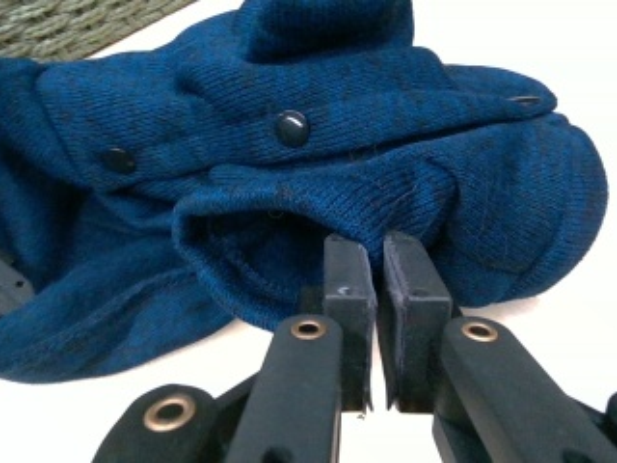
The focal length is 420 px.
Depth estimate for the point at (552,247), please. (Unit: centimetres) Answer: About 11.7 centimetres.
Please tell me the depth of the point at (99,431) as seen from the camera. (Unit: centimetres) Answer: About 16.4 centimetres.
What distance is the point at (531,58) from the camera at, in centimetres? Answer: About 24.8 centimetres.
